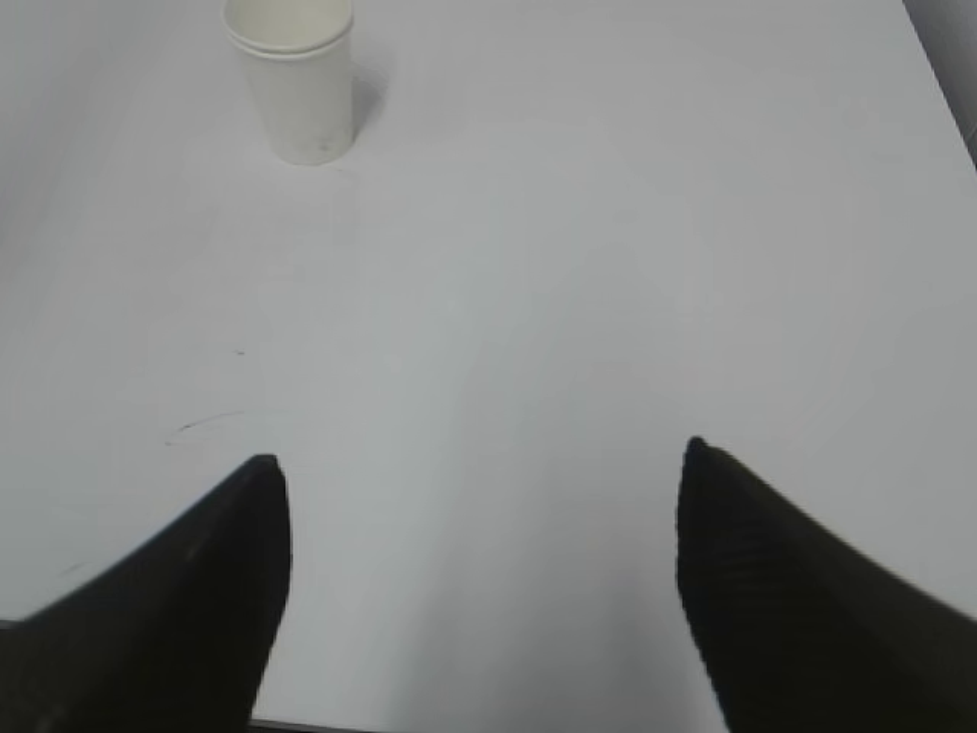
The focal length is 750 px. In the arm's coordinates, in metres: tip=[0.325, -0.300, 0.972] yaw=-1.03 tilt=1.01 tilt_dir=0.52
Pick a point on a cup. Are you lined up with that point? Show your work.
Cup: at (307, 110)
Going straight down, the gripper lands at: (461, 697)
Offset right in the picture ≈ -0.091 m
Offset up in the picture ≈ 0.305 m
Picture right, in the arm's axes = (cos(yaw), sin(yaw)) = (cos(-1.03), sin(-1.03)) = (0.515, -0.857)
Picture up, in the arm's axes = (-sin(yaw), cos(yaw)) = (0.857, 0.515)
Move = offset right × picture right + offset up × picture up = -0.091 × (0.515, -0.857) + 0.305 × (0.857, 0.515) = (0.215, 0.235) m
Target = tip + move = (0.325, -0.300) + (0.215, 0.235) = (0.540, -0.065) m
Length of the move = √(0.215² + 0.235²) = 0.319 m
Lined up (within 0.02 m)? 0.319 ≥ 0.02, so no
